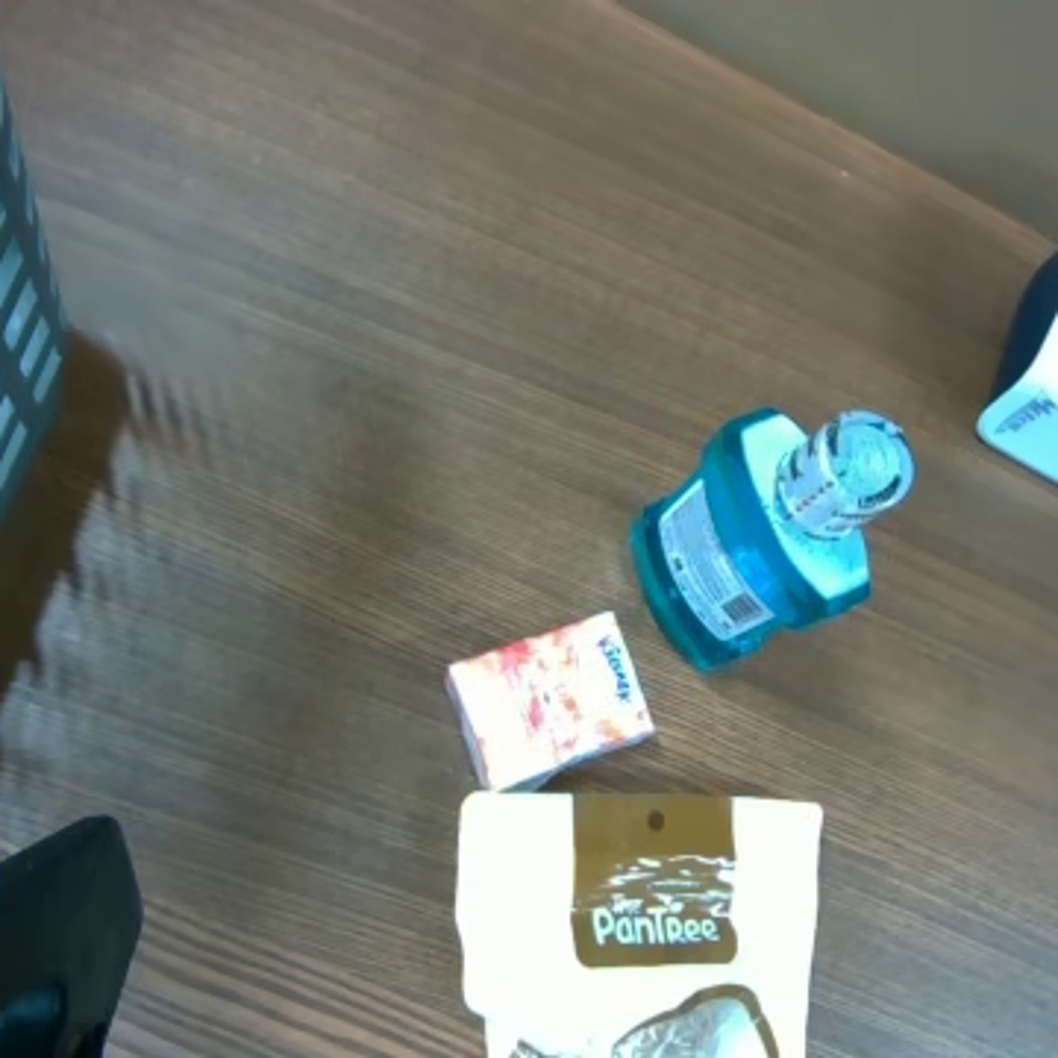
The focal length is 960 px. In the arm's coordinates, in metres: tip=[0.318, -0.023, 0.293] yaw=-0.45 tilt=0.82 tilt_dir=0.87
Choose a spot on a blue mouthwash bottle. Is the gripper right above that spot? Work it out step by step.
Blue mouthwash bottle: at (745, 542)
Where the gripper would land: (411, 856)
Offset right in the picture ≈ 0.095 m
Offset up in the picture ≈ 0.102 m
Picture right, in the arm's axes = (cos(yaw), sin(yaw)) = (cos(-0.45), sin(-0.45)) = (0.900, -0.435)
Picture up, in the arm's axes = (-sin(yaw), cos(yaw)) = (0.435, 0.900)
Move = offset right · picture right + offset up · picture up = 0.095 · (0.900, -0.435) + 0.102 · (0.435, 0.900) = (0.130, 0.050) m
New position = tip + move = (0.318, -0.023) + (0.130, 0.050) = (0.448, 0.027) m
Length of the move = √(0.130² + 0.050²) = 0.139 m
Lined up (within 0.02 m)? 0.139 ≥ 0.02, so no
